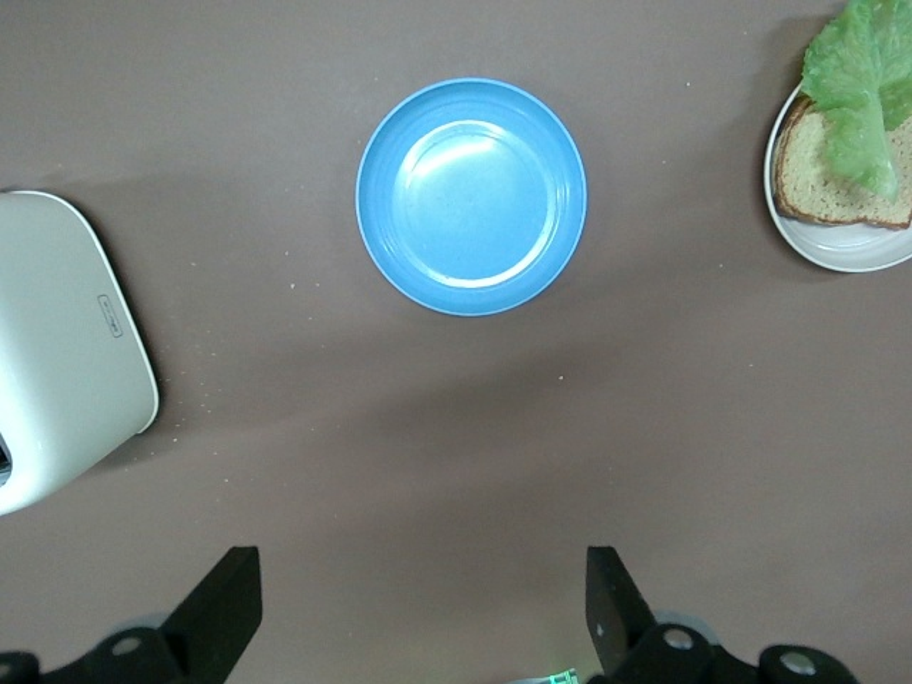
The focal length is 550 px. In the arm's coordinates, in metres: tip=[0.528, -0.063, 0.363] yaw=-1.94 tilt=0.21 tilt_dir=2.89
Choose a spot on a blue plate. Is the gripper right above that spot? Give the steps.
Blue plate: at (470, 195)
Spot straight below the gripper: (439, 304)
Gap right in the picture ≈ 0.030 m
Gap up in the picture ≈ 0.094 m
Picture right, in the arm's axes = (cos(yaw), sin(yaw)) = (cos(-1.94), sin(-1.94)) = (-0.361, -0.933)
Picture up, in the arm's axes = (-sin(yaw), cos(yaw)) = (0.933, -0.361)
Move = gap right × picture right + gap up × picture up = 0.030 × (-0.361, -0.933) + 0.094 × (0.933, -0.361) = (0.077, -0.062) m
Goal = tip + move = (0.528, -0.063) + (0.077, -0.062) = (0.605, -0.125) m
Length of the move = √(0.077² + (-0.062)²) = 0.099 m
Lined up (within 0.02 m)? 0.099 ≥ 0.02, so no
